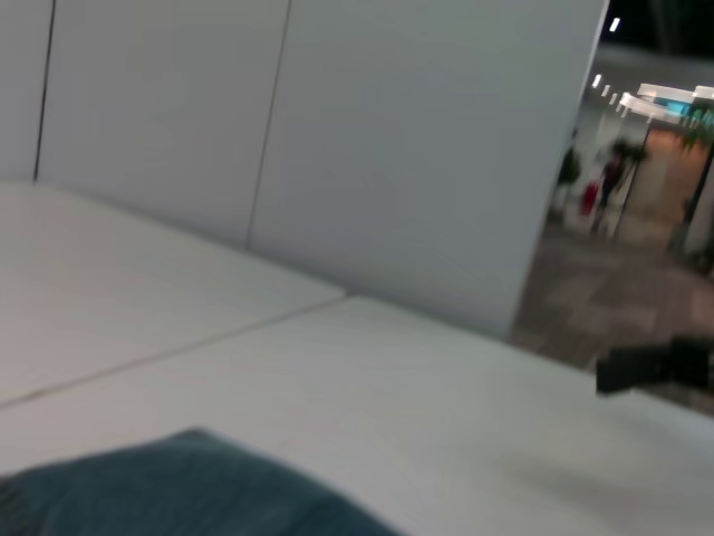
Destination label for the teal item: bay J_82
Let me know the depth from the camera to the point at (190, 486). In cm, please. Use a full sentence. The estimated depth of the point at (190, 486) from the camera is 38.0 cm.
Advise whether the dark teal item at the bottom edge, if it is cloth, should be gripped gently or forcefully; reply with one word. Gently
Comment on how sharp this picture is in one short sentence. The picture is blurry, with soft edges and little fine detail.
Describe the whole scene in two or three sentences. A white surface with a seam runs across the view, backed by tall grey panels. A dark teal item sits at the bottom edge and a black object juts in from the right. Beyond the panels is an indoor area with a brownish floor, bright ceiling lights and some greenery.
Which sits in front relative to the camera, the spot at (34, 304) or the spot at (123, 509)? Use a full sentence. Weighing the spot at (34, 304) against the spot at (123, 509) for camera distance, the nearer is the spot at (123, 509).
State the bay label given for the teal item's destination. Bay J_82
